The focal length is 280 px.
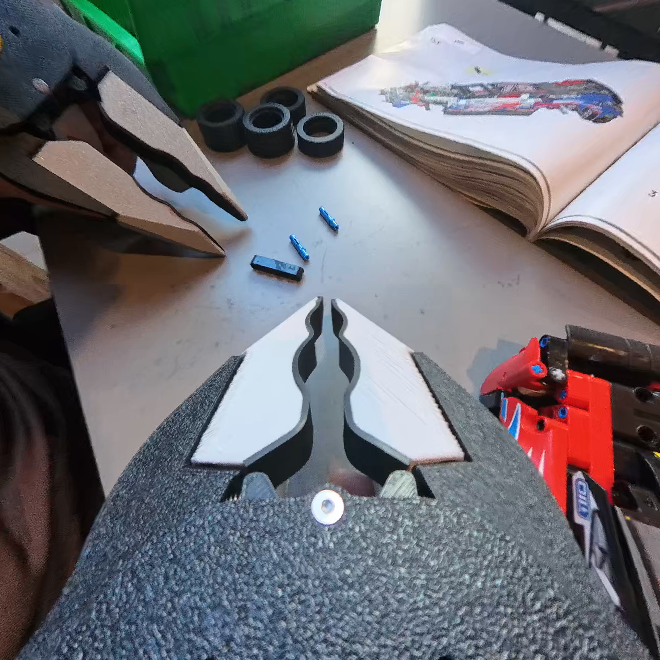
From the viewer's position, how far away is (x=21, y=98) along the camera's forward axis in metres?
0.137

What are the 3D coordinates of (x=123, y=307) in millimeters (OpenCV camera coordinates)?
(-145, -16, 195)

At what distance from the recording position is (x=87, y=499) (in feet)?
0.651

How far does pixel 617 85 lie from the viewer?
21.5 cm

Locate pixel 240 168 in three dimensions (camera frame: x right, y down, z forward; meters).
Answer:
(-0.081, -0.145, 0.248)

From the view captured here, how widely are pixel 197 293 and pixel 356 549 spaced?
0.629 feet

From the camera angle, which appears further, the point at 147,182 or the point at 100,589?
the point at 147,182

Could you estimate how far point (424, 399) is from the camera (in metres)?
0.079

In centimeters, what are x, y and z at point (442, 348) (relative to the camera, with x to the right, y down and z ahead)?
(7.1, 1.1, 17.5)

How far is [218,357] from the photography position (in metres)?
0.178

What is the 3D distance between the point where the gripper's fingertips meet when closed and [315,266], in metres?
0.062

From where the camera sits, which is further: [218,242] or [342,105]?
[342,105]

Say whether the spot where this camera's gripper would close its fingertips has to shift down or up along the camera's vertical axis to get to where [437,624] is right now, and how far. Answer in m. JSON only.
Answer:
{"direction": "down", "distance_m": 0.055}

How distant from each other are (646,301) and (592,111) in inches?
5.60

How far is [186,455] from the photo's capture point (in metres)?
0.064

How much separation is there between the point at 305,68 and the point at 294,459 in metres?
0.403

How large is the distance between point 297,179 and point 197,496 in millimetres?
246

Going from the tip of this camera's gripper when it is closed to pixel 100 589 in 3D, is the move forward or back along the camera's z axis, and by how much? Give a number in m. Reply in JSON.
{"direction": "back", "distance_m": 0.108}

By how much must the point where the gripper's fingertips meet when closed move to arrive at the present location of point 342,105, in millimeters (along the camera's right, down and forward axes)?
(12, -200, 111)

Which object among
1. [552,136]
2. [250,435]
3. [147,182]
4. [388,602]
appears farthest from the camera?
[147,182]

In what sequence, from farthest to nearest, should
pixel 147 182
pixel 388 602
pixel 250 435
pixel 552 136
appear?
pixel 147 182, pixel 552 136, pixel 250 435, pixel 388 602

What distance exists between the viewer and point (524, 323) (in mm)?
179

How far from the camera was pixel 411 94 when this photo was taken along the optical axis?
0.840ft

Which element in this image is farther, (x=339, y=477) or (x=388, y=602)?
(x=339, y=477)

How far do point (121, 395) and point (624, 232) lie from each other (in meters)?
0.317

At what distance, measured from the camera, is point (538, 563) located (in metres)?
0.045

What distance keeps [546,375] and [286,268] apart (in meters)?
0.158
